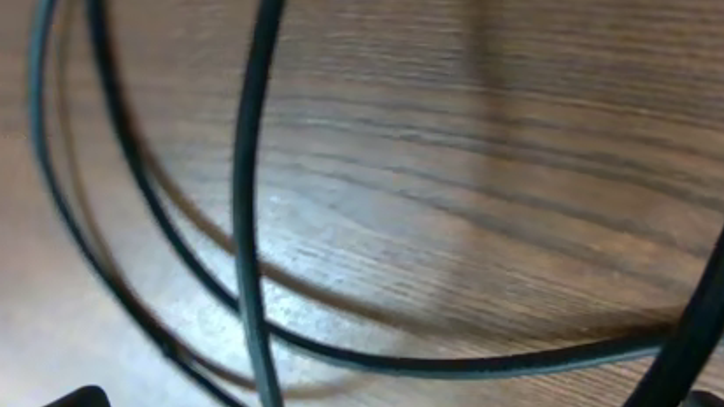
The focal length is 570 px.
What's the distance from my viewpoint to the spot at pixel 311,337 (inches)?
Estimated at 7.7 inches.
What's the distance from my viewpoint to the spot at pixel 184,386 (inches)?
Estimated at 9.6 inches.
What's the distance from my viewpoint to the spot at pixel 128,14 (inches)?
Estimated at 8.0 inches.
